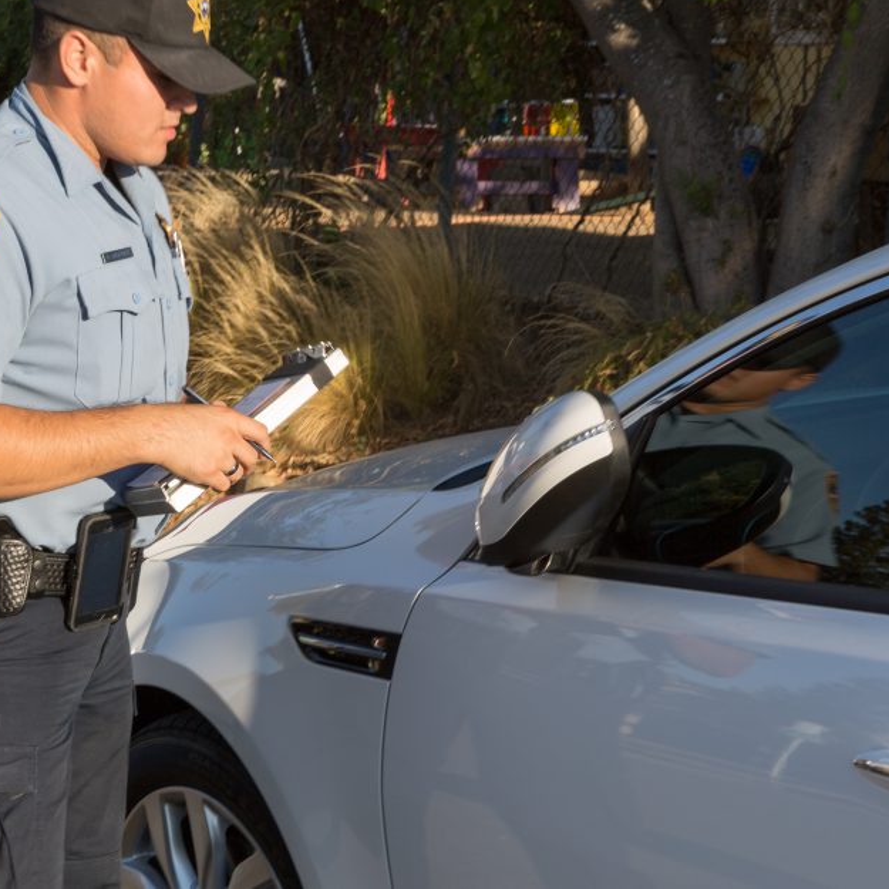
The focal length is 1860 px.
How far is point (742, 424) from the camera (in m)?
2.56
